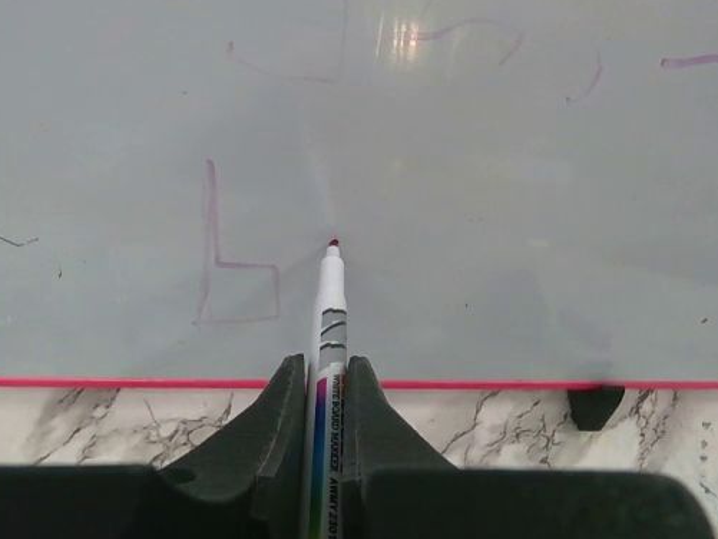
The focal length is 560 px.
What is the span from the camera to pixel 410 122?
17.4cm

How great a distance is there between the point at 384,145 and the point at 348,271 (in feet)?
0.187

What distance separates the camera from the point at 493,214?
20.4 centimetres

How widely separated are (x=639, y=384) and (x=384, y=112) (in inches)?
8.39

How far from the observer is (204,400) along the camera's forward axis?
0.265 metres

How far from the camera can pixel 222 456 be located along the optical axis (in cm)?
8.1

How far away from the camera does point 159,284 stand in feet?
0.687

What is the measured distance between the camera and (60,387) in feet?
0.811

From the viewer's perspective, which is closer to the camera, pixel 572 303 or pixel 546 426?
pixel 572 303

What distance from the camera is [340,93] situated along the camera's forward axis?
0.538 ft

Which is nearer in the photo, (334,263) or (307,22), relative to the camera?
(307,22)

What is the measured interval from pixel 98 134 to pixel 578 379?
9.44 inches

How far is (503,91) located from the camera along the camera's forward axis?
168 mm

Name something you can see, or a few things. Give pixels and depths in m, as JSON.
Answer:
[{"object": "whiteboard", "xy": [492, 207], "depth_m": 0.202}, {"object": "marker", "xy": [331, 306], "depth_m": 0.163}]

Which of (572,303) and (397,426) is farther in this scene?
(572,303)

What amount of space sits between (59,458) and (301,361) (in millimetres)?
172

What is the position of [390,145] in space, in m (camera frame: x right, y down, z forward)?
(0.010, -0.039, 0.180)

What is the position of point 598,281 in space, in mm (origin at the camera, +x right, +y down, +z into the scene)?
(100, 5, 234)
